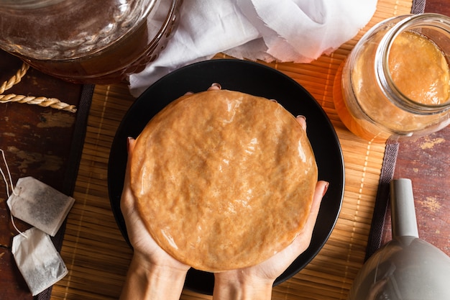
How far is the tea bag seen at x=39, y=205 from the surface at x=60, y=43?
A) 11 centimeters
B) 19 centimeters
B
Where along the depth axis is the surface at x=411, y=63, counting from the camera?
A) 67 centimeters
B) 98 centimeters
A
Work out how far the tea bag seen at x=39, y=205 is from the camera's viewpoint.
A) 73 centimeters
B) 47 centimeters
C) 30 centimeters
A
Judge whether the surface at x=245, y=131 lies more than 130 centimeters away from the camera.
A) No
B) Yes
A
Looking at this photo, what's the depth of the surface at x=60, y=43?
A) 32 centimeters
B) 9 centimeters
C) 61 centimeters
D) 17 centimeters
C
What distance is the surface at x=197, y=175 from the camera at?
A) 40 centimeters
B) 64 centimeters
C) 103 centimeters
B
